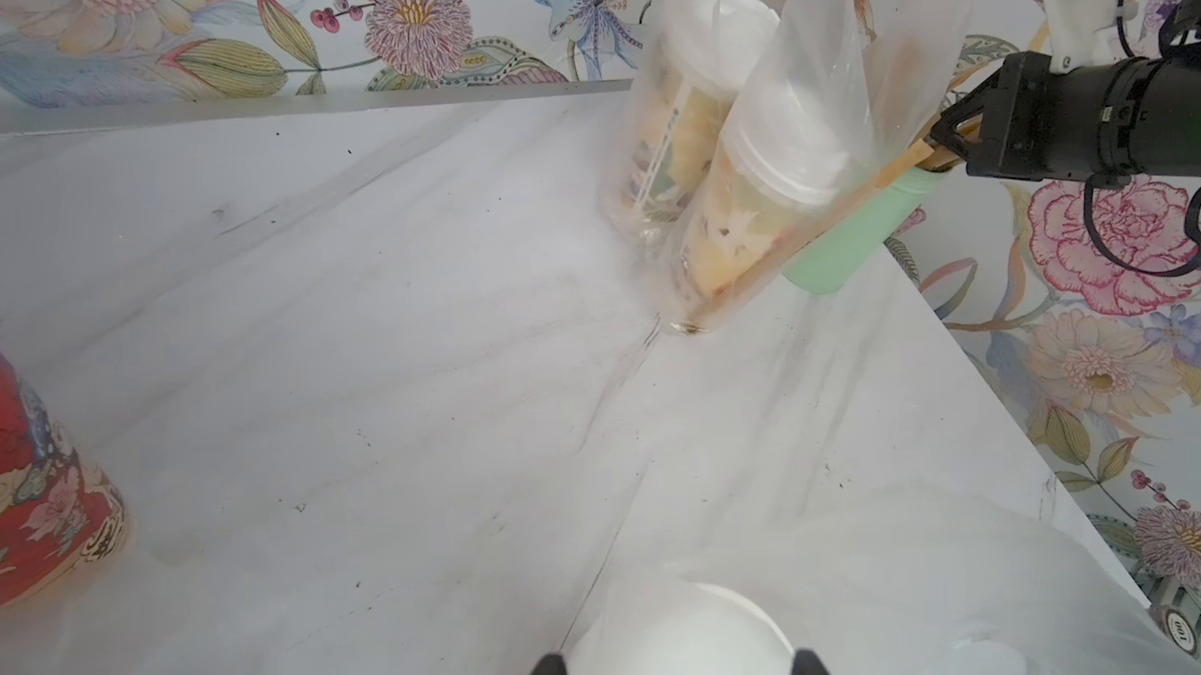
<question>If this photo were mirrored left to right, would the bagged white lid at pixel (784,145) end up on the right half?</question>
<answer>No.</answer>
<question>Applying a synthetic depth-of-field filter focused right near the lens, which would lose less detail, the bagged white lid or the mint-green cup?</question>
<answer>The bagged white lid.</answer>
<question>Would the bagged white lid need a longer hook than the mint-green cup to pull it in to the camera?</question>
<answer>No.</answer>
